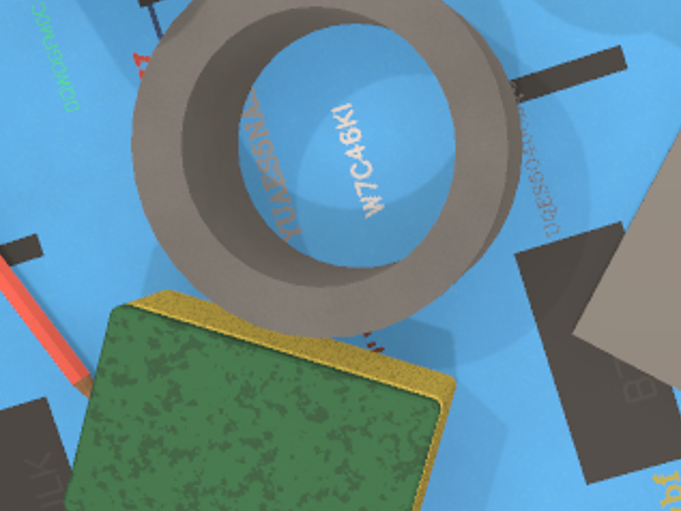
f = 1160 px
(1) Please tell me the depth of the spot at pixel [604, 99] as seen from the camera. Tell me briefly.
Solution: About 345 millimeters from the camera.
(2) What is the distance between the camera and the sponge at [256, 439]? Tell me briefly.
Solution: It's 340 millimeters away.
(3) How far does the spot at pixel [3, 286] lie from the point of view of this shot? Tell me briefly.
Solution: Close to 389 millimeters.
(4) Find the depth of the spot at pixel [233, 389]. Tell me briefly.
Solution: The camera is 340 millimeters from the spot at pixel [233, 389].
